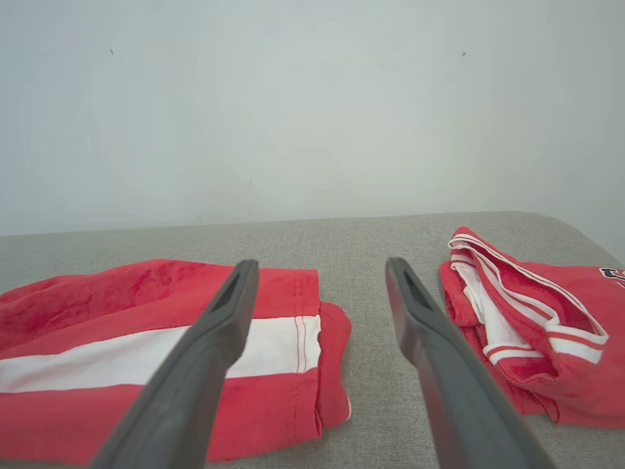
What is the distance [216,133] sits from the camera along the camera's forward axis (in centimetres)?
59.7

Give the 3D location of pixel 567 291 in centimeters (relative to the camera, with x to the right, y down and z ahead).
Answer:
(20.1, 4.4, 23.2)

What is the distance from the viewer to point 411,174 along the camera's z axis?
60.3 centimetres

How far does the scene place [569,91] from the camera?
51.3 centimetres

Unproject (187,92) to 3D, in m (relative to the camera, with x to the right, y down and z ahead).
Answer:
(-0.212, -0.241, 0.568)

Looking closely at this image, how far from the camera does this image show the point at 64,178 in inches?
26.04

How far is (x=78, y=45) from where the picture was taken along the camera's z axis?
0.547 m

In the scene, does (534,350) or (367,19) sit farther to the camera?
(367,19)

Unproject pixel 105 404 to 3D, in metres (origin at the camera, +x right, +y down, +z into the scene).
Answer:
(-0.122, 0.100, 0.183)

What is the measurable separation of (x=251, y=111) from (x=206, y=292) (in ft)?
1.347

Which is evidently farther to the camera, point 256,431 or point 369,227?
point 369,227

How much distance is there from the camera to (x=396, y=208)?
0.635 meters

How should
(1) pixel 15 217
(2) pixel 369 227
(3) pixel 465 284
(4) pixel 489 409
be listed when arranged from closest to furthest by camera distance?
1. (4) pixel 489 409
2. (3) pixel 465 284
3. (2) pixel 369 227
4. (1) pixel 15 217

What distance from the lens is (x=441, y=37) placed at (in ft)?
1.632

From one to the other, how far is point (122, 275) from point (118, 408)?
0.376 ft

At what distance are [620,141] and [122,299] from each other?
0.796 m

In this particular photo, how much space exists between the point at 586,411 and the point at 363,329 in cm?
15.5

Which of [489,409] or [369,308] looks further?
[369,308]

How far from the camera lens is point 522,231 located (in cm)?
40.5

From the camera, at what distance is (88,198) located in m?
0.679

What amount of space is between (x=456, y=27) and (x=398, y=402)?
541 millimetres

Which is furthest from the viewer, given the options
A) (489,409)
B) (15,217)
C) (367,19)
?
(15,217)

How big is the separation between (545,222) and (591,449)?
34.7 centimetres
